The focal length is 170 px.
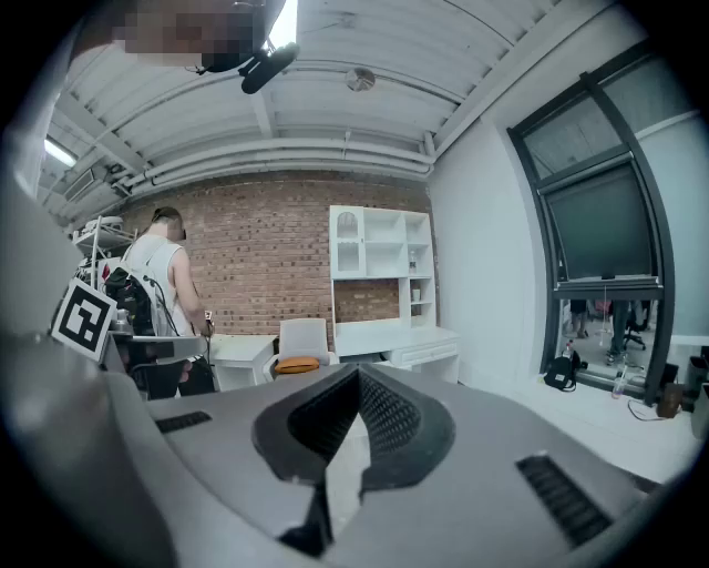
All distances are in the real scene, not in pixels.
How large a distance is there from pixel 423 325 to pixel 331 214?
1.357 m

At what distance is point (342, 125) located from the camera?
143.5 cm

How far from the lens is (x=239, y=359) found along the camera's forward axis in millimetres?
903

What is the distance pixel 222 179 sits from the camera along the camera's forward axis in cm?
145.5

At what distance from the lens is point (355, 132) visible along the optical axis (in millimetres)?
1528

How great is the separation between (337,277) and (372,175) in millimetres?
1385

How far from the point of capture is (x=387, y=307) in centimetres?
177.5

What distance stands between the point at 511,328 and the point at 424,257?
3.303ft

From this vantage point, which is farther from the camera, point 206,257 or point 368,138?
point 368,138

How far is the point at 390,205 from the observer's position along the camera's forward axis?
185.5cm

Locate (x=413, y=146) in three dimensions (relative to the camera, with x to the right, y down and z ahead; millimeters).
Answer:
(701, -1712, 1726)

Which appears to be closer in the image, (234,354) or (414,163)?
(234,354)

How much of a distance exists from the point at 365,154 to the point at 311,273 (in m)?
1.354

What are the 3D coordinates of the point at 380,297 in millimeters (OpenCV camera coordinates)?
(237, 159, 1765)

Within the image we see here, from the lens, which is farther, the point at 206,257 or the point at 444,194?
the point at 444,194

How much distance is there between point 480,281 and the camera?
4.344 feet

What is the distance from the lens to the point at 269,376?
113.1cm

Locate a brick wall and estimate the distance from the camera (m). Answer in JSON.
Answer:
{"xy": [265, 256], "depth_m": 1.549}
